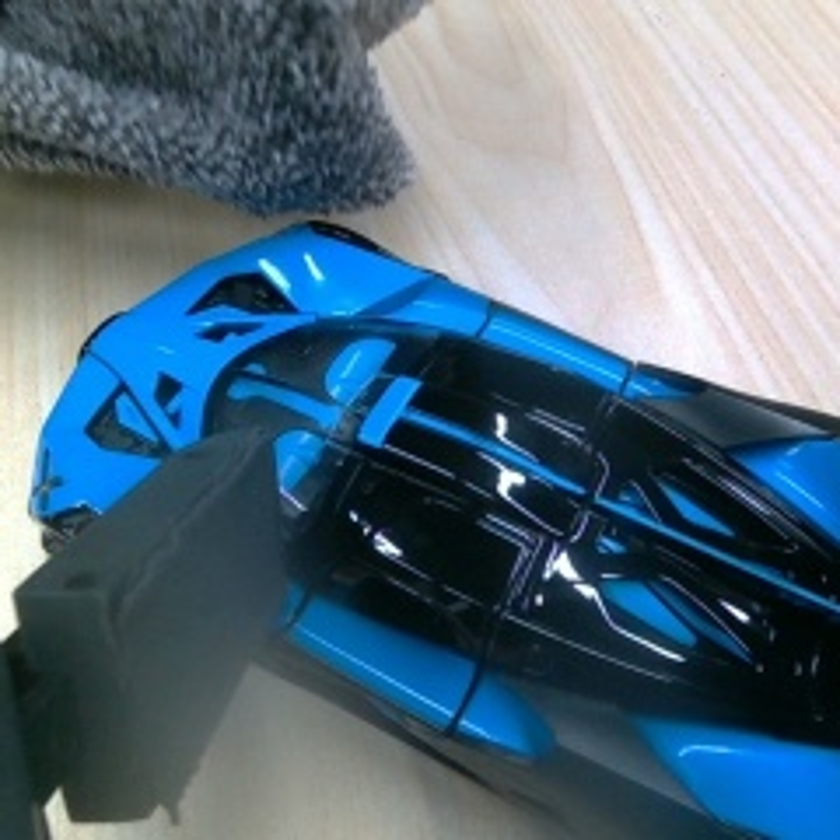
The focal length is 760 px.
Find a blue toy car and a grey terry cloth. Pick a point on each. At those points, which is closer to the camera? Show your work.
Blue toy car: pixel (586, 526), depth ≈ 8.7 cm
Grey terry cloth: pixel (211, 96), depth ≈ 12.0 cm
Comparison: 8.7 < 12.0
Closer to the camera: blue toy car
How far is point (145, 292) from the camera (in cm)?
15.6
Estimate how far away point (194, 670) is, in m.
0.069
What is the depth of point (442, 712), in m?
0.079
